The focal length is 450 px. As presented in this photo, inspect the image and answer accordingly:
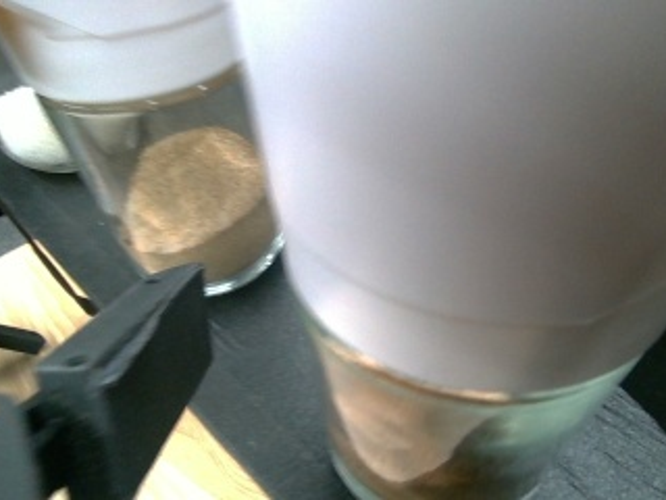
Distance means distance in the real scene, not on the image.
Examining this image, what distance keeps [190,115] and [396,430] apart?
0.326 ft

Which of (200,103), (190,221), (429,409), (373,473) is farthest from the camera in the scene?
(190,221)

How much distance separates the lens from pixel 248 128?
142 millimetres

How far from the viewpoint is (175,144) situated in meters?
0.135

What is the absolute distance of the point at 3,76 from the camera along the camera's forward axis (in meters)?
0.208

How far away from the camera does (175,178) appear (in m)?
0.142

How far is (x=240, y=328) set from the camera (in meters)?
0.167

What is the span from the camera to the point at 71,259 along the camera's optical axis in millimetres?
199

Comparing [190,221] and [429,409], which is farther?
[190,221]

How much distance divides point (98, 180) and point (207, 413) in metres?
0.081

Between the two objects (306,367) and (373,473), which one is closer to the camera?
(373,473)

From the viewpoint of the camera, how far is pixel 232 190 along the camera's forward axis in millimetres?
150

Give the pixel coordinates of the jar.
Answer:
(502, 261)

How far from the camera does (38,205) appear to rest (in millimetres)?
226

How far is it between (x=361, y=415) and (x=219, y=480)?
0.289 meters

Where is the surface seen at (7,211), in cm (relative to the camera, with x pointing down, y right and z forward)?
(-1.9, -16.0, 23.2)

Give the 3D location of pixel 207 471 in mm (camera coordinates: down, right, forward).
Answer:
(162, -91, 335)

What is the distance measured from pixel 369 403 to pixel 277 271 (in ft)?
0.370
